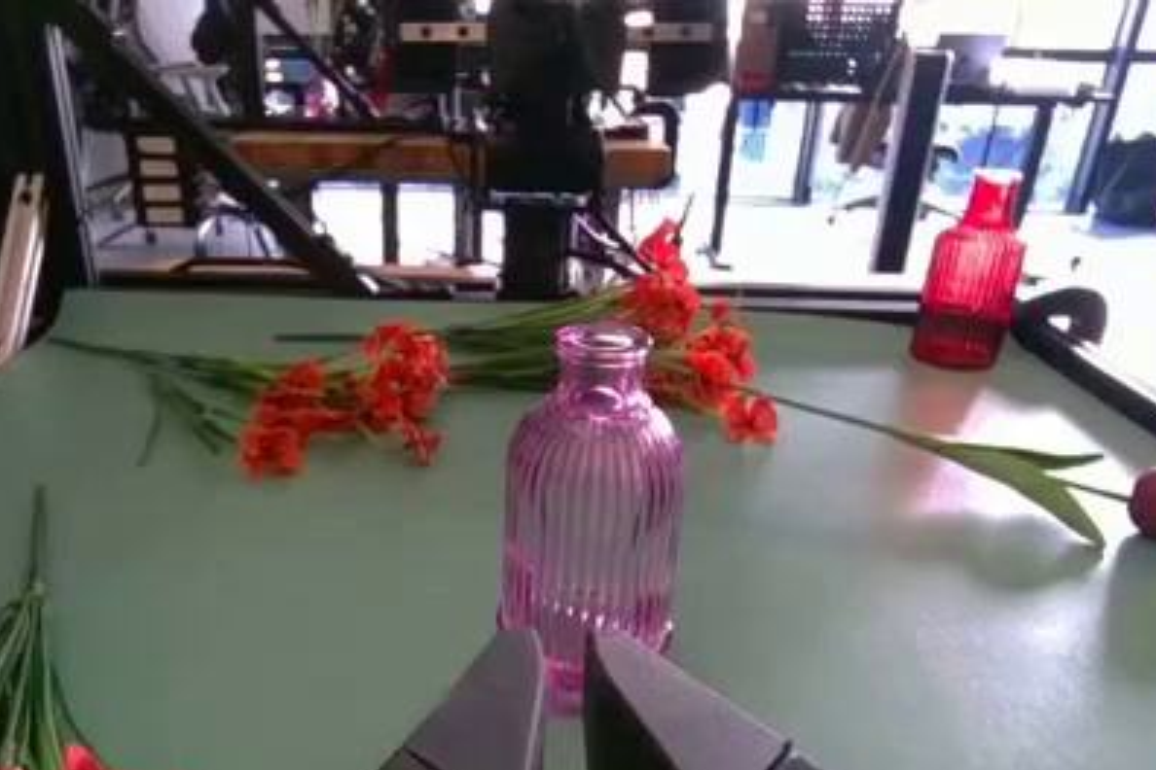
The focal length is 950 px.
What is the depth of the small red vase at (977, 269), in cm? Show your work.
Actual span ≈ 5.6 cm
Endpoints: (932, 260), (1018, 278)
Apparent span = √((1018 - 932)² + (278 - 260)²) = 88 px
Depth = focal length · actual span / apparent span = 950 · 5.6 / 88 = 60.5 cm
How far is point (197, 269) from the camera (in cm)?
77.0
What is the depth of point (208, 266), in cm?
77.3
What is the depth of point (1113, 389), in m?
0.593
